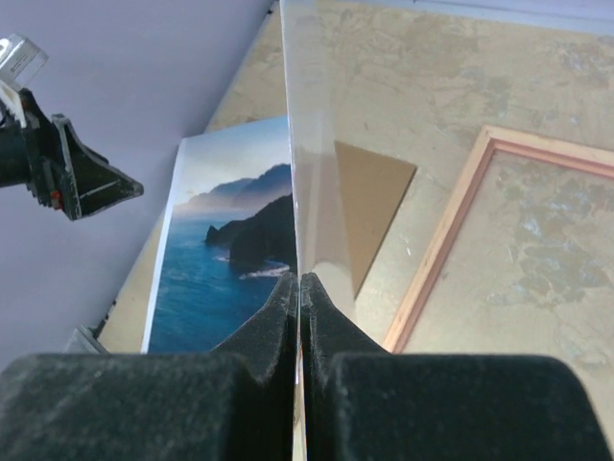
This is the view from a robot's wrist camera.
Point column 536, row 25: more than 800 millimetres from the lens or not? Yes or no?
No
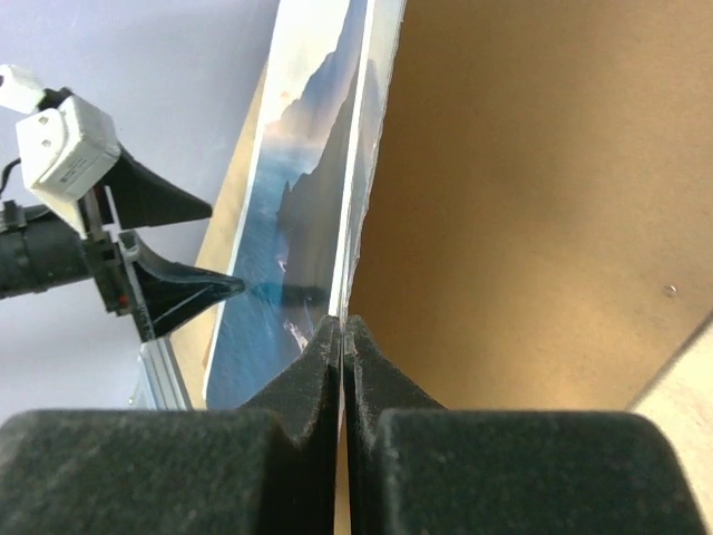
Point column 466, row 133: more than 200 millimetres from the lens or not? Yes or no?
Yes
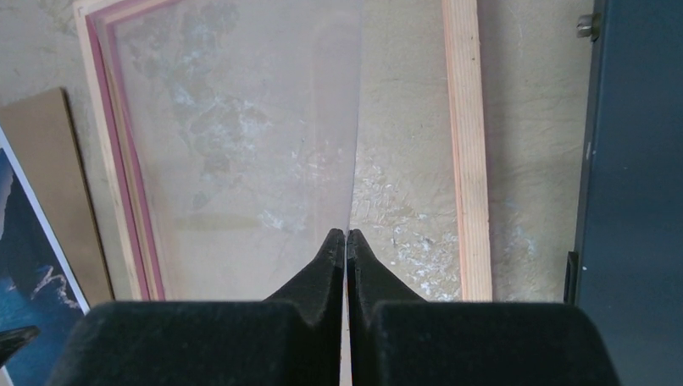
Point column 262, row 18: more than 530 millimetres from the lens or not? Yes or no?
No
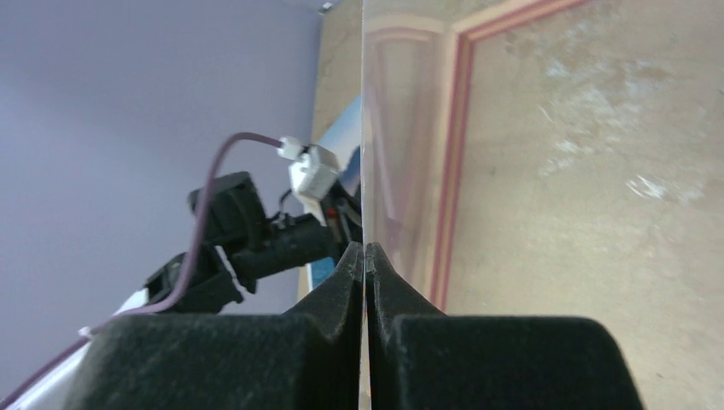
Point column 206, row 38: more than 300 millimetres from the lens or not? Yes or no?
Yes
